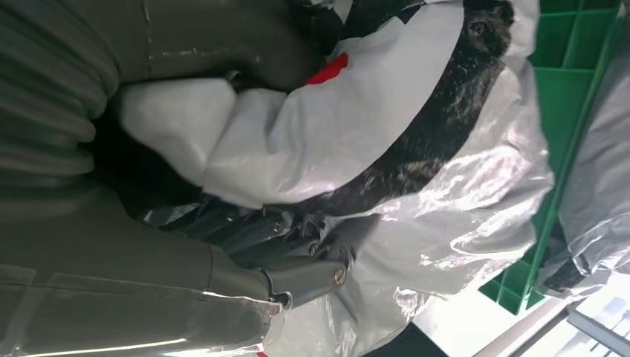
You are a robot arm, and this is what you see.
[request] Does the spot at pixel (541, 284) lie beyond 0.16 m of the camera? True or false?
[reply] true
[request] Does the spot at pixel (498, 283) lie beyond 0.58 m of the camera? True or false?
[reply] false
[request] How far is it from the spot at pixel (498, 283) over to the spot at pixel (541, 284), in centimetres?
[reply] 4.7 cm
